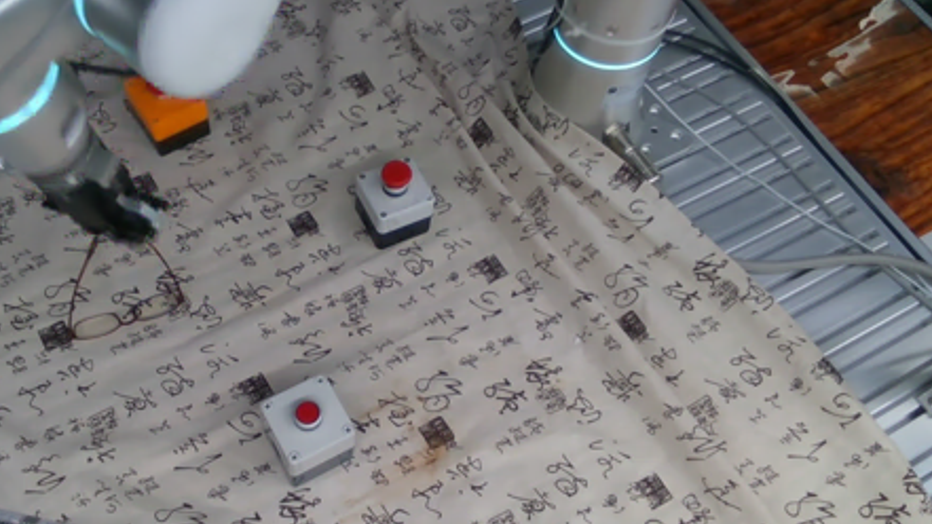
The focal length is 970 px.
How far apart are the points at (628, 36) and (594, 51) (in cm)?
4.1
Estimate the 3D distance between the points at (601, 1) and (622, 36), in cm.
5.2
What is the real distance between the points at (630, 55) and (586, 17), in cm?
7.1
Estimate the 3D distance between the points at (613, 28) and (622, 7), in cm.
3.0
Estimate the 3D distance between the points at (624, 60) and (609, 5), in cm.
8.4
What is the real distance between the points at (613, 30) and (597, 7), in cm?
3.3
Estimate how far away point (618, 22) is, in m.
1.02
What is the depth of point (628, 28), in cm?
102.4
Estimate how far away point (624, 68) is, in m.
1.08
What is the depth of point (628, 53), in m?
1.06
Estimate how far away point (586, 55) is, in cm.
107.3
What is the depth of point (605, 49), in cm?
105.5
